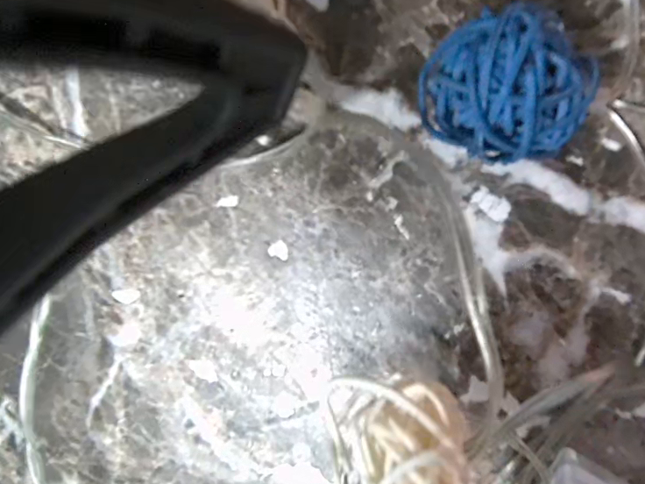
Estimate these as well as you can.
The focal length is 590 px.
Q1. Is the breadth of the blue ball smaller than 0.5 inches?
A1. No.

